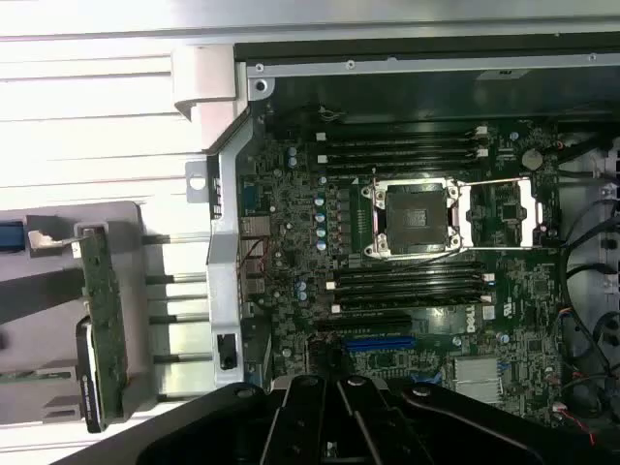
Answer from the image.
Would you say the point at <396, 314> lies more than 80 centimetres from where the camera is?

no

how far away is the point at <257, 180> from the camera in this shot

roughly 35.5 centimetres

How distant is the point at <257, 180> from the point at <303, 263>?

roughly 8.9 centimetres

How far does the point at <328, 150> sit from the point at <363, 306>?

roughly 14.8 centimetres

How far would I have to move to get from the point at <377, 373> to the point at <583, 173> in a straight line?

roughly 28.7 centimetres

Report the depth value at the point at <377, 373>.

roughly 36.5 centimetres

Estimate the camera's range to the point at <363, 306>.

roughly 35.9 centimetres

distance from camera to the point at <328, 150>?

roughly 34.9 centimetres

